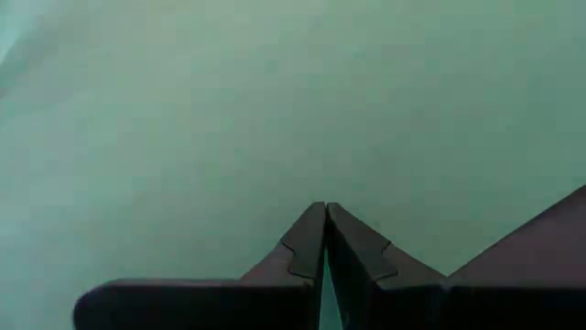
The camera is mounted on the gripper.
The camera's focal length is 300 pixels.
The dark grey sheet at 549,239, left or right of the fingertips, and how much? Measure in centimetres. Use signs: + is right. 8.2
